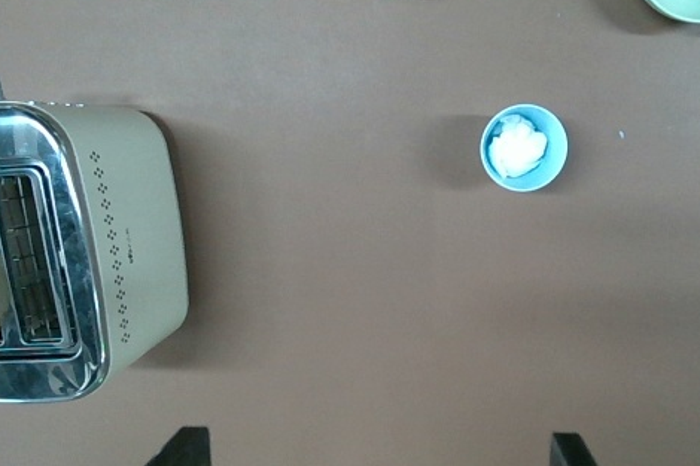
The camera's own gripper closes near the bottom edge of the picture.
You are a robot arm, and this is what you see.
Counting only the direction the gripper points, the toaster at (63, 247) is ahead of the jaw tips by 29.5cm.
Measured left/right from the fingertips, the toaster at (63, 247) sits 27.2cm to the left.
